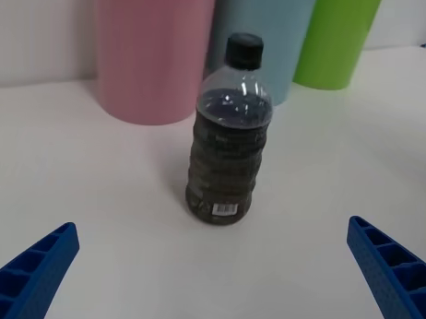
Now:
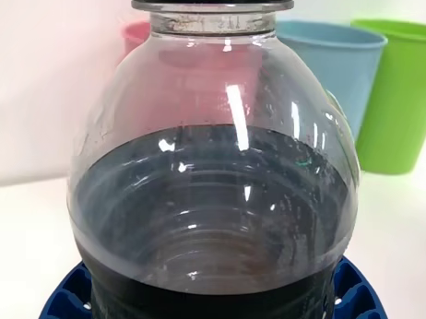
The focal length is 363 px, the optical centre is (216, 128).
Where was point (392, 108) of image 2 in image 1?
[332, 27]
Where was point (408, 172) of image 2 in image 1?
[344, 88]
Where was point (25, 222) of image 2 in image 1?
out of view
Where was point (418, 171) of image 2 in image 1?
[352, 87]
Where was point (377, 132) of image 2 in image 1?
[319, 49]
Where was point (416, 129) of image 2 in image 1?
[351, 47]
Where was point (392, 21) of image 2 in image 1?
out of view
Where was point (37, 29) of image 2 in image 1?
out of view
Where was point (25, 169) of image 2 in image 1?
out of view
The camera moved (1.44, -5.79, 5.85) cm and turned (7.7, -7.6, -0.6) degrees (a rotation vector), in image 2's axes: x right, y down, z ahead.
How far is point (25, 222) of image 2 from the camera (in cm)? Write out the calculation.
Same point in image 1: out of view, so can't triangulate
Estimated depth ≈ 44.9 cm
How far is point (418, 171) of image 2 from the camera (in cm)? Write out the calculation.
Same point in image 1: (352, 87)
Lens distortion: small
Without the rotation = (352, 87) rotated by (-7.7, 7.6, 0.6) degrees = (409, 137)
Disparity in y = 137 − 171 = -34 px
Pixels from centre = 137 − 128 = 9 px
Depth = (focal length × move down − pixels from centre × move ahead) ÷ disparity = (363 × (-5.79) − 9 × 5.85) ÷ (-34) = (-2101.77 − 52.65) ÷ (-34) = -2154.42 ÷ (-34) = 63.4 cm
